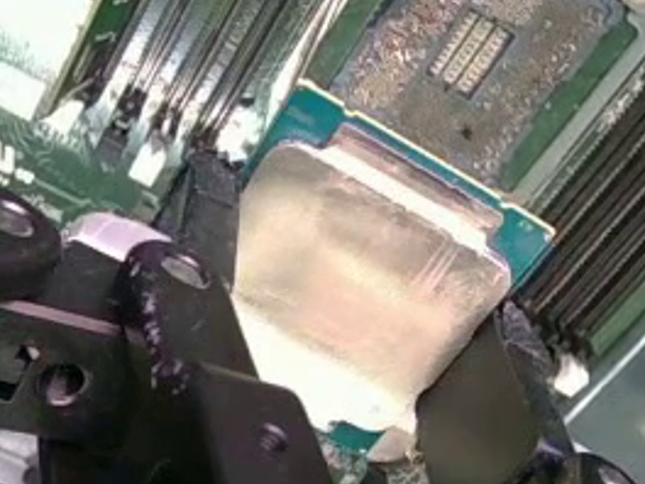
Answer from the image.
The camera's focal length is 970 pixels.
[INFO] relative depth the point at x=160, y=118 wrt the point at x=123, y=338 (millimeters): 146
[INFO] lens-to-cpu at x=367, y=260 distance (millimeters): 143
[INFO] sensor-to-point at x=548, y=343 distance (millimeters): 279
[INFO] farther of the point at x=247, y=358 and the point at x=472, y=372: point at x=472, y=372
